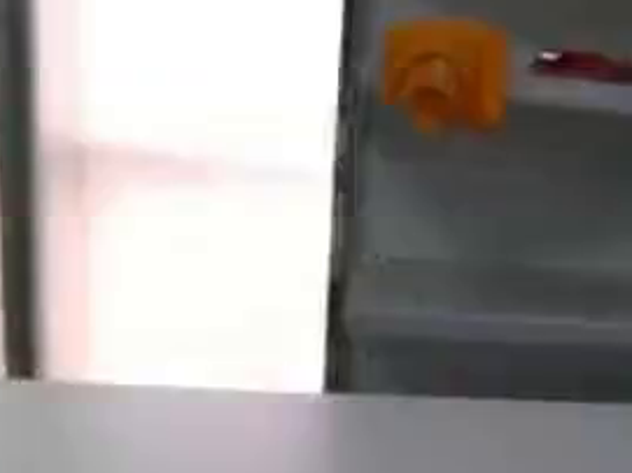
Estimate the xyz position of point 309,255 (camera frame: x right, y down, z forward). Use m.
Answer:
(-0.008, 0.043, 1.745)

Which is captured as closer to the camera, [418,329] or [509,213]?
[418,329]

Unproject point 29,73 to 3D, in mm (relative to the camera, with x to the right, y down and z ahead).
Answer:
(-571, -327, 1767)

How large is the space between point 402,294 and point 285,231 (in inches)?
20.68

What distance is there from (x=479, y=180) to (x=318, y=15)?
0.495 m

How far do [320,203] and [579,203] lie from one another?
1.839 ft

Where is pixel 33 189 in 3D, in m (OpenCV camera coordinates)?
(-0.582, -0.091, 1.798)

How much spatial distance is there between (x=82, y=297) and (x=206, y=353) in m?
0.291

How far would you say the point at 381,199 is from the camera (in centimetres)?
151.1

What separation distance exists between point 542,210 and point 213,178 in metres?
0.711

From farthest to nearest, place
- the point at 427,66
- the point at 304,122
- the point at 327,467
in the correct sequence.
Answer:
the point at 304,122, the point at 427,66, the point at 327,467

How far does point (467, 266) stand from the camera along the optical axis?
1.493 m

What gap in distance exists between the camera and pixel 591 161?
1.474 m

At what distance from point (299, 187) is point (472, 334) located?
68.5 cm

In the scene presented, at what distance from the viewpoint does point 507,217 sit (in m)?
1.501

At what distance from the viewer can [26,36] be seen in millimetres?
1760

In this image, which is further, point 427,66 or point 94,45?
point 94,45

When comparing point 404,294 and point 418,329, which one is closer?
point 418,329

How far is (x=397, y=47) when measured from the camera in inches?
43.74

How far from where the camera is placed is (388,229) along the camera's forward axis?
151.7cm

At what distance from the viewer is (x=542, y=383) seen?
1.512m

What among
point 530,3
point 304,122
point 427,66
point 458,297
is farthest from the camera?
point 304,122

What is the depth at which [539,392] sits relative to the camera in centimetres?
151.6
